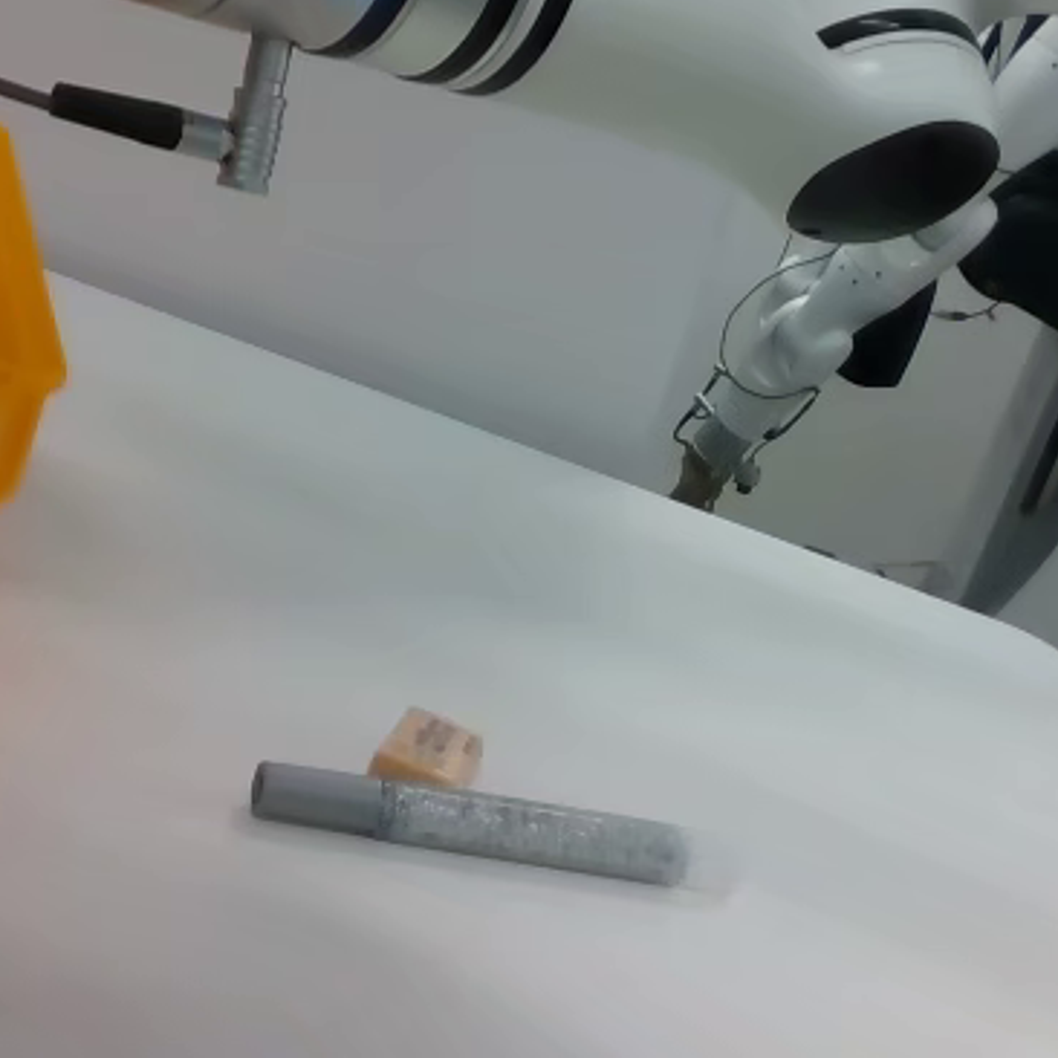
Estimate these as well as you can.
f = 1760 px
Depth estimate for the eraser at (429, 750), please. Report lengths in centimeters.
It's 44.5 cm away.
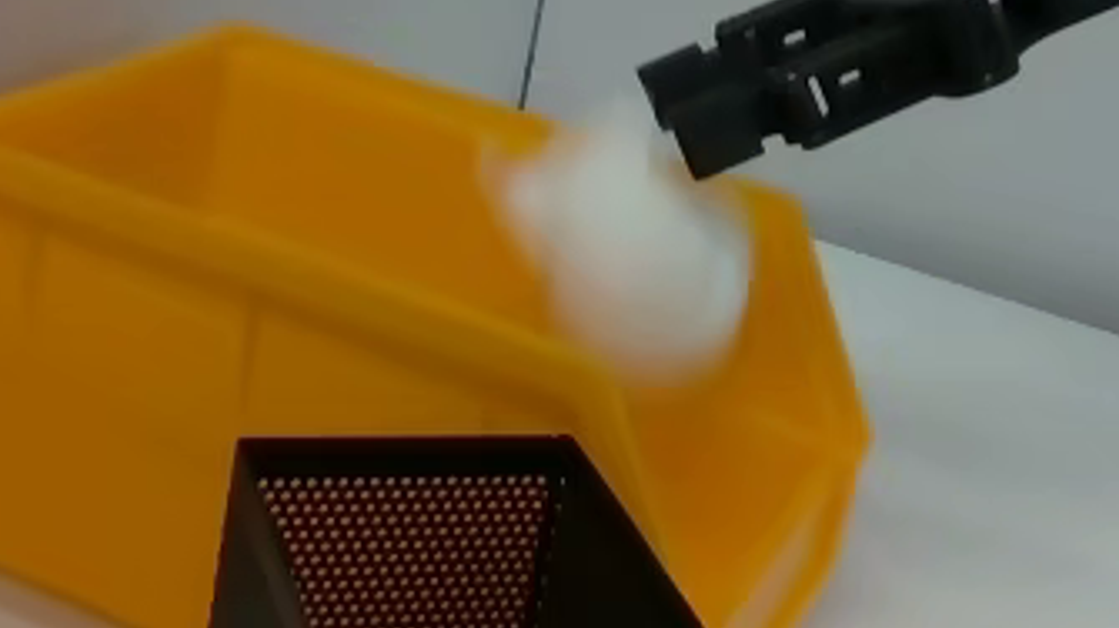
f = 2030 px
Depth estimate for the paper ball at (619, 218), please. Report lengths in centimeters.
It's 53.2 cm away.
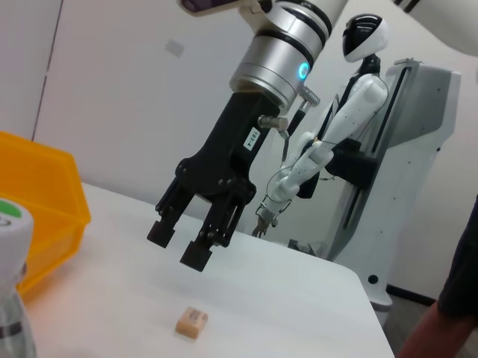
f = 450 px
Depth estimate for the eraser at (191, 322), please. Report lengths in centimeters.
It's 42.8 cm away.
